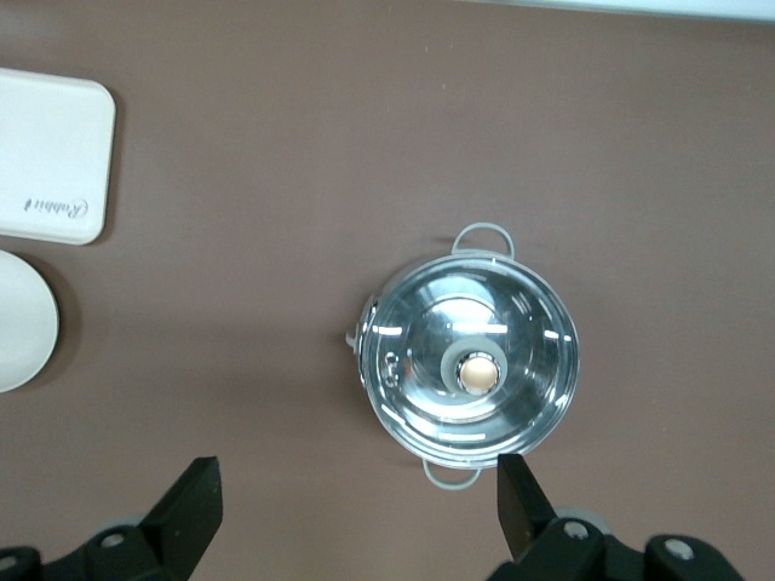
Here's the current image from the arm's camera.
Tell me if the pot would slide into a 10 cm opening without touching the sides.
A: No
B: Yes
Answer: A
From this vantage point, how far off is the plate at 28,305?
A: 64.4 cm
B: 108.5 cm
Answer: A
